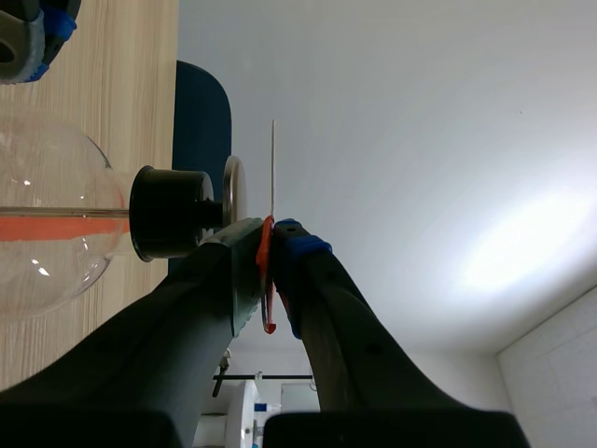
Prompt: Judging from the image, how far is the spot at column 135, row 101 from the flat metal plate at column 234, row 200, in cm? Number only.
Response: 34.4

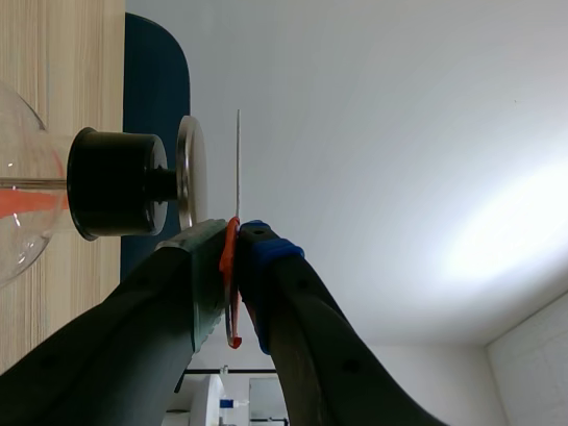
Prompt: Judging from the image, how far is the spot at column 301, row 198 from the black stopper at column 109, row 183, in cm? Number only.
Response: 127.3

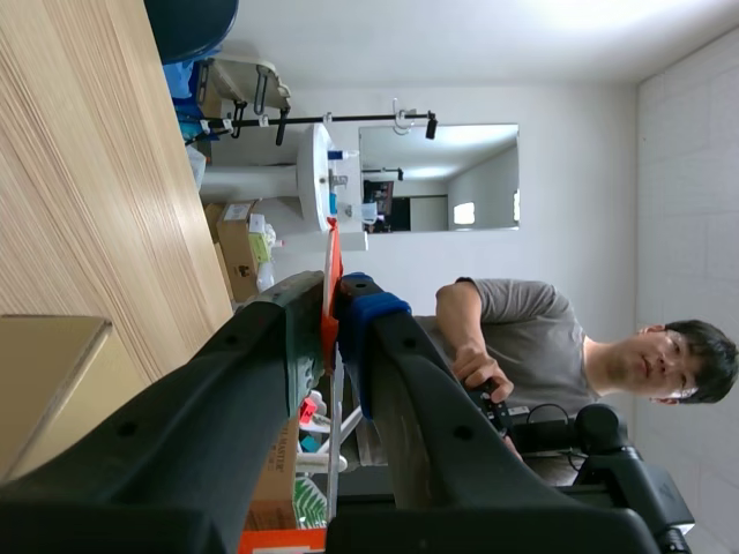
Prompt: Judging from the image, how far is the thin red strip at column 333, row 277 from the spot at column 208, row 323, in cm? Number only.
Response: 48.3

